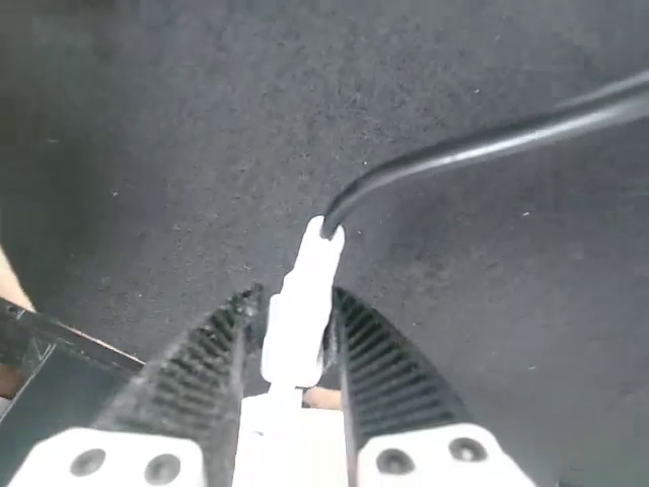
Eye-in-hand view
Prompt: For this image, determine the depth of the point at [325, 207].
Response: 17.4 centimeters

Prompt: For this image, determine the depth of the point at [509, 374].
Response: 21.7 centimeters

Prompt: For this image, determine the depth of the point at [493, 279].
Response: 18.9 centimeters

